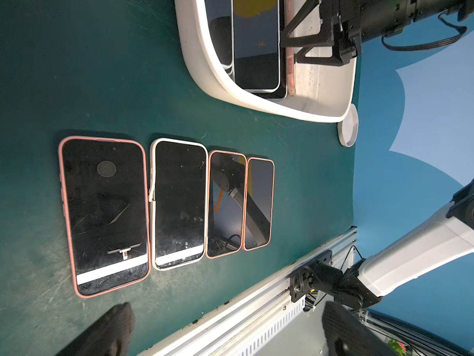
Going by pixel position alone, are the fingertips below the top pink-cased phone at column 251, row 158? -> Yes
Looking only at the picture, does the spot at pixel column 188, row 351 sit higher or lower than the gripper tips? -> Lower
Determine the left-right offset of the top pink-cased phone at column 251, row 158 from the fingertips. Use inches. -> Right 1.5 inches
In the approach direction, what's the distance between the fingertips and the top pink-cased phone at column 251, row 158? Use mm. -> 257 millimetres
